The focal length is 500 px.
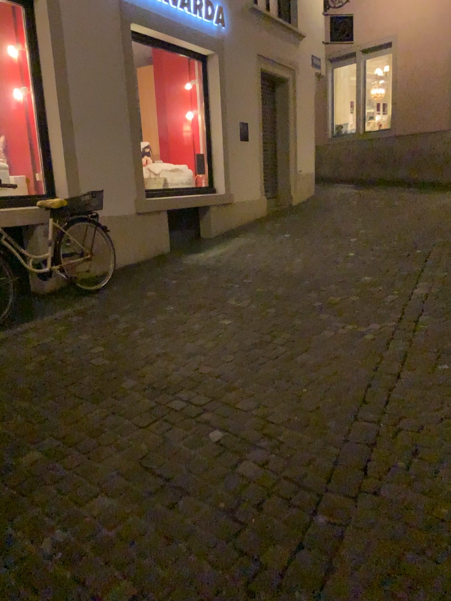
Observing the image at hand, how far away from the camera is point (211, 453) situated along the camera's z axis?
227cm

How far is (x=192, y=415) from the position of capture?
2.57 m

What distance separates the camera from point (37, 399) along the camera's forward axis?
2.79 m

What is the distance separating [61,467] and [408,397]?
68.9 inches

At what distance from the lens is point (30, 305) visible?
4281 millimetres

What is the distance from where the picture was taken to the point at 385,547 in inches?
66.6

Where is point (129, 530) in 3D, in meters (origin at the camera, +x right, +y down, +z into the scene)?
(-0.35, 0.88, 1.84)

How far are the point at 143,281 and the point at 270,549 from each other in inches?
139

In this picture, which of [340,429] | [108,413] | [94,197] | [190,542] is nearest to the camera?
[190,542]

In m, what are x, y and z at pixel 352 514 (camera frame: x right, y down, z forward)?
(0.48, 0.82, 1.86)

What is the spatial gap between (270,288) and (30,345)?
2.11 meters

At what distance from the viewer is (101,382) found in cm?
294

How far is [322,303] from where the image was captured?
162 inches

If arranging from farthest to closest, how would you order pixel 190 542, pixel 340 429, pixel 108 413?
pixel 108 413 → pixel 340 429 → pixel 190 542

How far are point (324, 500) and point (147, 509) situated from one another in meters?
0.69

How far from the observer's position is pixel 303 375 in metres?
2.94

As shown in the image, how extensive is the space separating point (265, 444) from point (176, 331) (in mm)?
1510

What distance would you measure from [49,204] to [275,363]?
2647mm

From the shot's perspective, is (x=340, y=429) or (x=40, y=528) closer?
(x=40, y=528)

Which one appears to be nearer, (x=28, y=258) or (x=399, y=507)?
(x=399, y=507)

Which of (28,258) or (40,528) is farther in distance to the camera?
(28,258)

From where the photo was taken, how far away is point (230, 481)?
208 centimetres

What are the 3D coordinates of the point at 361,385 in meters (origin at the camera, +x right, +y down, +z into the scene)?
(0.77, 0.51, 2.79)
